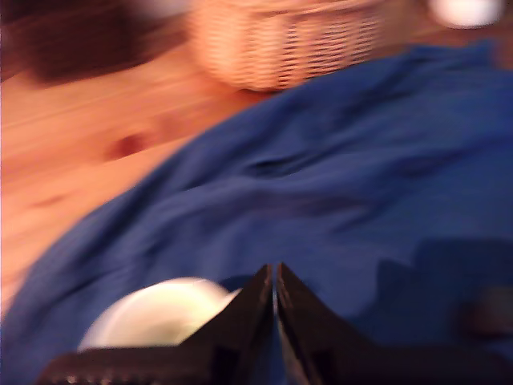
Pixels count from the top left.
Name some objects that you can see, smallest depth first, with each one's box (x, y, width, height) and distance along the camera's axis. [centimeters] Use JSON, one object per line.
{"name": "white bowl", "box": [79, 278, 159, 73], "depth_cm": 22.0}
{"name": "blue cloth", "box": [2, 43, 511, 342], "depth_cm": 33.1}
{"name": "wicker basket", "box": [189, 0, 195, 91], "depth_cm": 37.3}
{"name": "dark brown box", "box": [2, 0, 140, 82], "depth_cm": 39.9}

